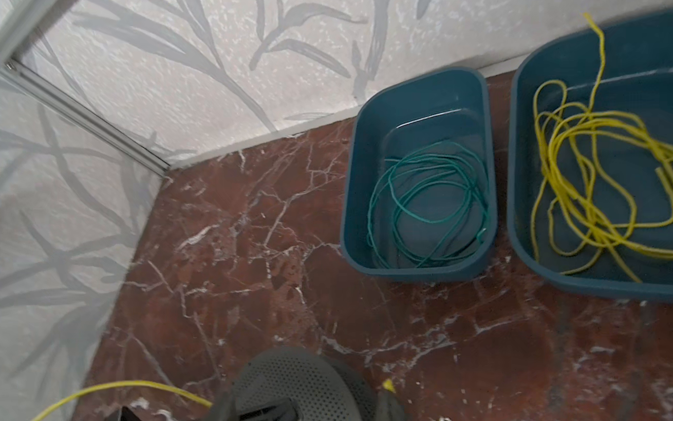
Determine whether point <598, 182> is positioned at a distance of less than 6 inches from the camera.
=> no
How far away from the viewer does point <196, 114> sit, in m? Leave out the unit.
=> 0.710
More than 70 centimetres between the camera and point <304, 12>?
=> no
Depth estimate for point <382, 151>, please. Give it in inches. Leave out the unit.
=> 20.1
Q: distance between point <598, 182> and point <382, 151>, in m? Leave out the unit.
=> 0.244
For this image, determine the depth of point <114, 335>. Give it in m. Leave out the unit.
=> 0.674
